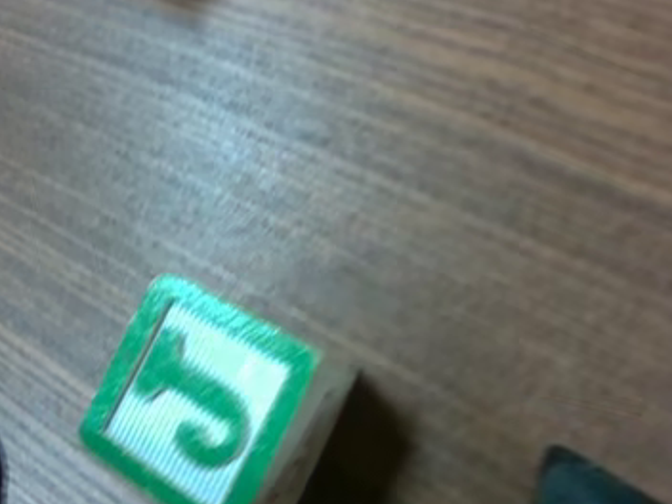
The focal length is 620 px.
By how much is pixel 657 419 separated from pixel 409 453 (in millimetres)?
39

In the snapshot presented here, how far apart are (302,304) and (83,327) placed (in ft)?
0.162

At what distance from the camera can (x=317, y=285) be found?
0.120 m

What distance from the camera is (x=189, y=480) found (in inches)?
3.42

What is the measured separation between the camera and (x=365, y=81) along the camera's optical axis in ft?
0.422

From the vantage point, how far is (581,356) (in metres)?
0.107

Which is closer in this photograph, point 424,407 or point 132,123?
point 424,407

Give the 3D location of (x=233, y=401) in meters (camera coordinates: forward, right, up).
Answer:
(0.088, -0.015, -0.021)

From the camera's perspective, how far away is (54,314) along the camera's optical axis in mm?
131

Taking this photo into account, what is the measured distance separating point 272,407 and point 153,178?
0.069 metres

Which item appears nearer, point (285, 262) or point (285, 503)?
point (285, 503)

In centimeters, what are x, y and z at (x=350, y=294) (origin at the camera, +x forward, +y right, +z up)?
(11.8, 0.2, -0.8)

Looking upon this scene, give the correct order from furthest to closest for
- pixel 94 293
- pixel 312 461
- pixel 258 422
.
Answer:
1. pixel 94 293
2. pixel 312 461
3. pixel 258 422

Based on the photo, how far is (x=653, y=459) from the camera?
3.98 inches

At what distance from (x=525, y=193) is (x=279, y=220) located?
47 millimetres

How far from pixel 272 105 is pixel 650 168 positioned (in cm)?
7.2

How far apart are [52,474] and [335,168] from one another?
0.085 metres

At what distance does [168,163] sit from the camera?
0.441ft

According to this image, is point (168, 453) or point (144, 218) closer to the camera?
point (168, 453)

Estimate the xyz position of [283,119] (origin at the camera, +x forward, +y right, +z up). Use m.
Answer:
(0.131, -0.011, 0.028)

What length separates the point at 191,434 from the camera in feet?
0.289

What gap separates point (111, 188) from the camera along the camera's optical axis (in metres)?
0.136

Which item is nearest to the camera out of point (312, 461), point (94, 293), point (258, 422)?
point (258, 422)
